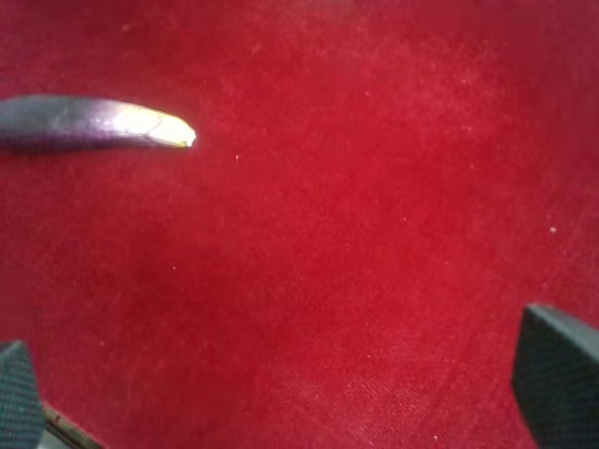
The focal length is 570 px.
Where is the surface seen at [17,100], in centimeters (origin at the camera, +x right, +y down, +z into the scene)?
(-21.1, -9.9, 42.4)

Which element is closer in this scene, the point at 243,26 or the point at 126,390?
the point at 126,390

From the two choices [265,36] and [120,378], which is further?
[265,36]

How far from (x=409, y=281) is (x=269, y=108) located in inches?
7.19

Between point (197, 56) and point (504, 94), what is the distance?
255 mm

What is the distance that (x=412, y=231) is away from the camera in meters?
0.417

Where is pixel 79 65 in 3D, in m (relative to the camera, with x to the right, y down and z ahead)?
(-0.193, -0.146, 0.493)

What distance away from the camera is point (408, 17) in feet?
1.649

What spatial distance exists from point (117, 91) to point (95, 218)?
118 millimetres

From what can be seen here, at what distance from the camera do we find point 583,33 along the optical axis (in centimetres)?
48.7

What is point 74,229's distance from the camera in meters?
0.429

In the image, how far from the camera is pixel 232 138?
1.498 ft

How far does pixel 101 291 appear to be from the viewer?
1.337 feet

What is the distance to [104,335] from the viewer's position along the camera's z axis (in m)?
0.394

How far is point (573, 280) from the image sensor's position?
39.6 cm

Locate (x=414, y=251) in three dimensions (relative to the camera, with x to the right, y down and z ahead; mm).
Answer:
(78, 10, 410)

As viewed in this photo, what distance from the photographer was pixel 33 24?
0.515 m

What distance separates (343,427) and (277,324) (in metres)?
0.080

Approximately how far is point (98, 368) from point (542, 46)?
0.427 metres

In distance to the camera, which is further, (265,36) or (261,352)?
(265,36)

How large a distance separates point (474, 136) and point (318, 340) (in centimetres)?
20.3
